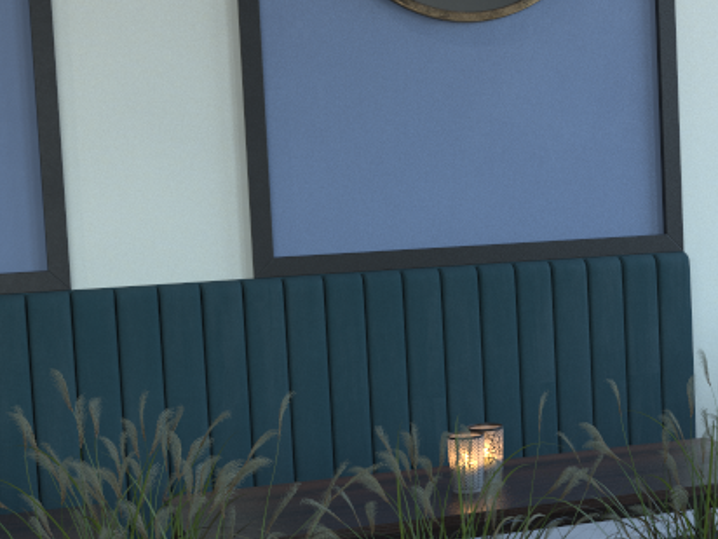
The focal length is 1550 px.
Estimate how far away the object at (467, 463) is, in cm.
321.8
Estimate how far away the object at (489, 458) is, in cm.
330.8
